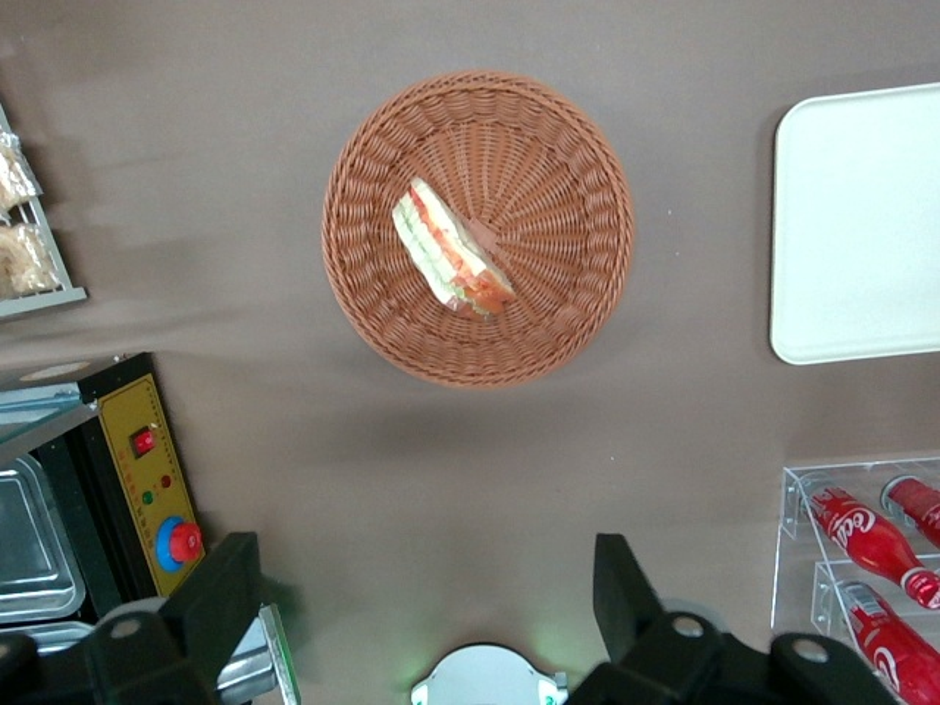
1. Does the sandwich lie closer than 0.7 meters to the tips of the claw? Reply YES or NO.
YES
